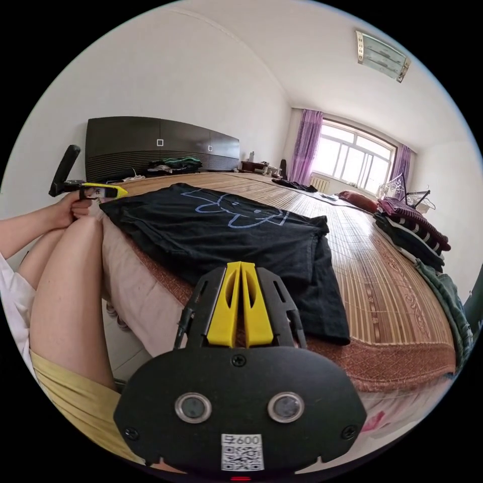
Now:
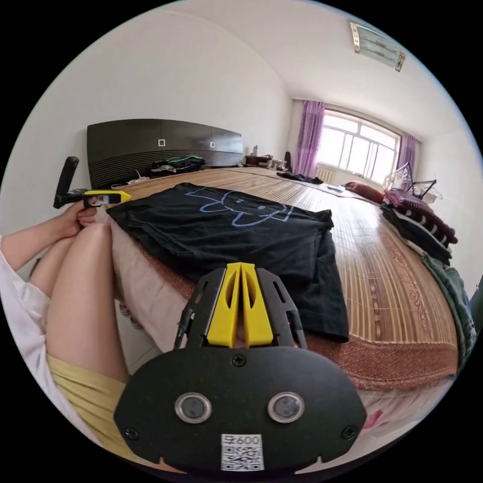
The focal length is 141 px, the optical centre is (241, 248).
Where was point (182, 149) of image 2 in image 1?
[179, 151]
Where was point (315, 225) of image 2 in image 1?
[311, 230]
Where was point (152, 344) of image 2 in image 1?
[139, 348]
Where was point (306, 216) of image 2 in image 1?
[302, 221]
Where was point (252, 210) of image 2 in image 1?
[248, 212]
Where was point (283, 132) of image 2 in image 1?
[279, 140]
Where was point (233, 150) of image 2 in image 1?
[230, 154]
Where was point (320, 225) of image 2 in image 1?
[316, 230]
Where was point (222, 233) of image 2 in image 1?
[218, 233]
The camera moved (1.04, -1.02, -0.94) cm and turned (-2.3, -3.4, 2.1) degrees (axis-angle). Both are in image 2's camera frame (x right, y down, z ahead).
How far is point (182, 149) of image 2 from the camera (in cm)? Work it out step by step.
Match in image 1: (179, 151)
Lens distortion: too large to triangulate
Estimated depth: about 160.8 cm
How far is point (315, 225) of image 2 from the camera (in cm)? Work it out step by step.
Match in image 1: (311, 230)
Lens distortion: too large to triangulate
Estimated depth: about 43.8 cm
